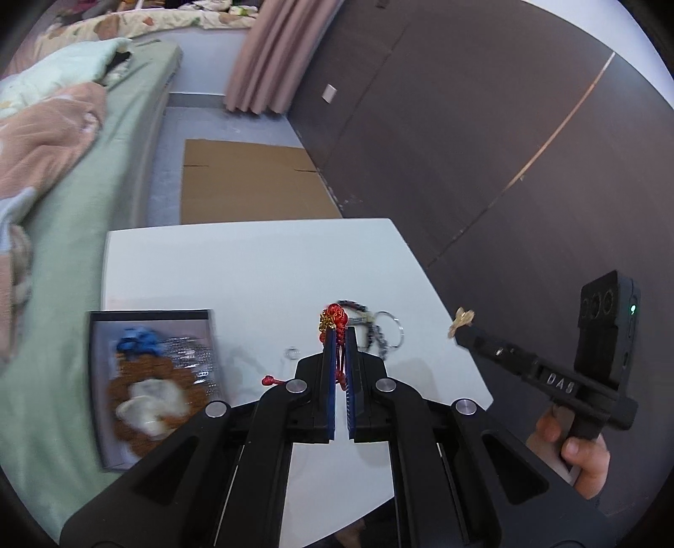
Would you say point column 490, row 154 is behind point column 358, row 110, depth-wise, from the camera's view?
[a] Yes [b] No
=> b
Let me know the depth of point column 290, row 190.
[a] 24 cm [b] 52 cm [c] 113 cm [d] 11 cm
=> c
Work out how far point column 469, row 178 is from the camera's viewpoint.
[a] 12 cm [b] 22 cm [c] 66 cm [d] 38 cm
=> c
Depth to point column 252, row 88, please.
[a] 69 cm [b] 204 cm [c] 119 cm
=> c
